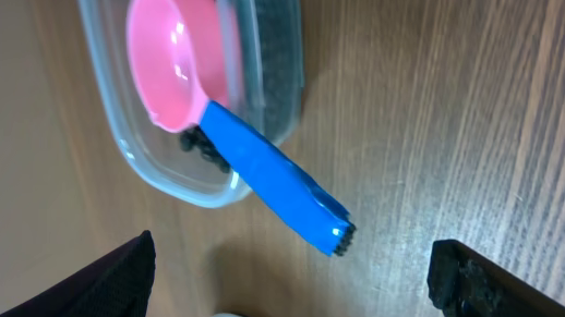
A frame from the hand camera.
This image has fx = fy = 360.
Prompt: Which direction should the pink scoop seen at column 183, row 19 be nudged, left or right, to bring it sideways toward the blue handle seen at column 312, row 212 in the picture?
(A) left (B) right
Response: B

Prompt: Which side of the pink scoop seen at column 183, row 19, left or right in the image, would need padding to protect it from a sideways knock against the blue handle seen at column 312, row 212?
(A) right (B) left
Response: A

